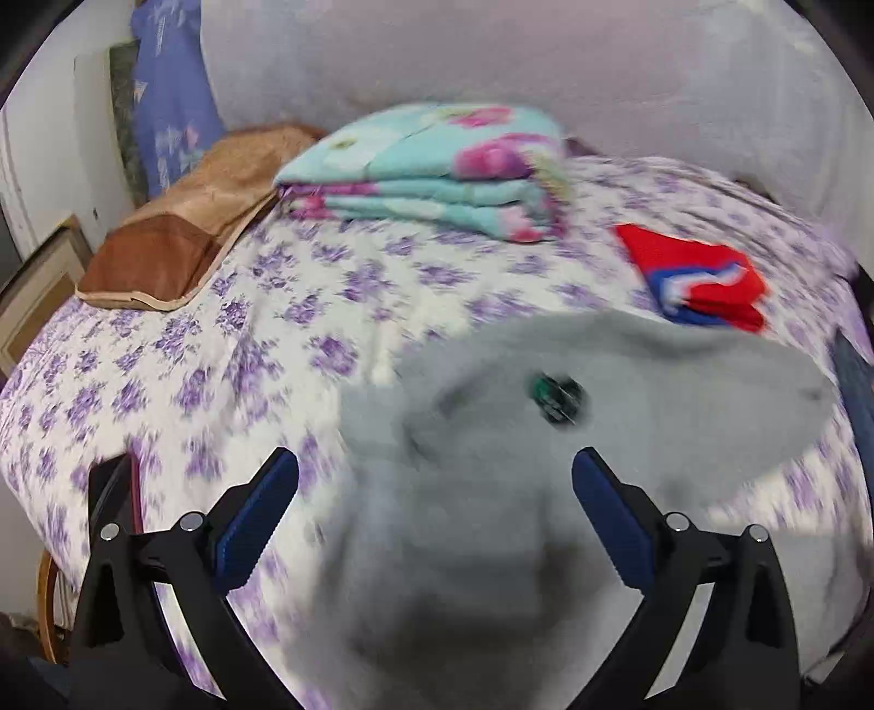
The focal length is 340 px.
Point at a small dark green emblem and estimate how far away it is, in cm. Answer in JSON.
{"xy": [556, 397], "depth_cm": 22.9}
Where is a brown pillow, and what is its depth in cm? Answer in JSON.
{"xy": [181, 230], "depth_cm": 35.0}
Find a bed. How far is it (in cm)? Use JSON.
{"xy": [164, 355], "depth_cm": 28.5}
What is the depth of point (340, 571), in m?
0.173
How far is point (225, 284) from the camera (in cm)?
35.3
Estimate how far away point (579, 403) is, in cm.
24.7
